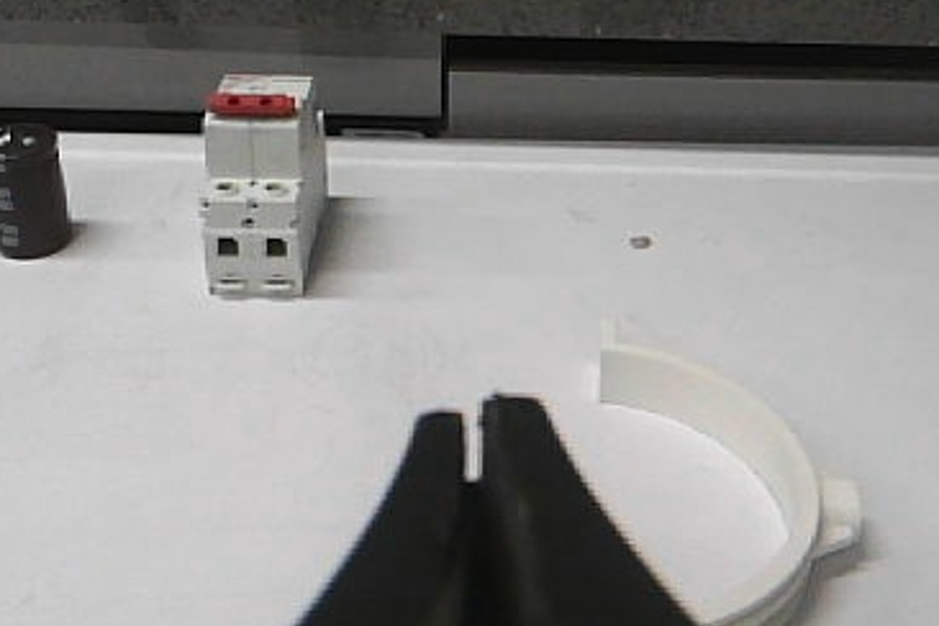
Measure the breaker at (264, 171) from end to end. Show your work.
Real span ≈ 8.3 cm
Edge pixels: (264, 75), (264, 296)
Span in pixels = 296 − 75 = 221 px
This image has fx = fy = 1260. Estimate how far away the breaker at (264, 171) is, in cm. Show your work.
Distance from the camera = focal length × real span ÷ span in pixels = 1260 × 8.3 ÷ 221 = 47.3 cm
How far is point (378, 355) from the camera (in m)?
0.442
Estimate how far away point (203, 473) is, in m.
0.388
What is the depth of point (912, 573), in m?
0.355
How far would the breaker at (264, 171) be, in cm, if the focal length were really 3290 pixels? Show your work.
Distance from the camera = focal length × real span ÷ span in pixels = 3290 × 8.3 ÷ 221 = 123.6 cm
